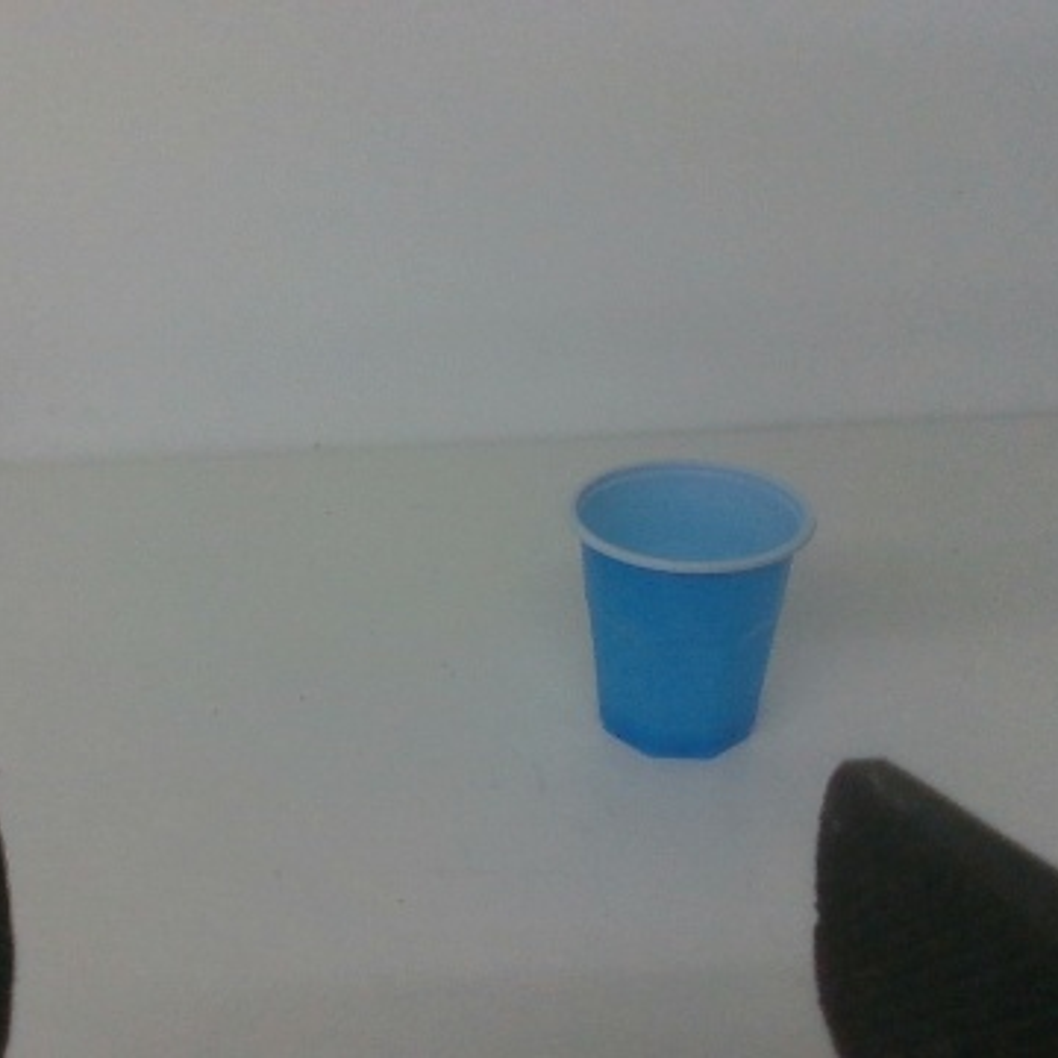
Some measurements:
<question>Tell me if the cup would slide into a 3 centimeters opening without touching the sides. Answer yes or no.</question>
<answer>no</answer>
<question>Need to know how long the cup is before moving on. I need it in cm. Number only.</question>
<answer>9.2</answer>
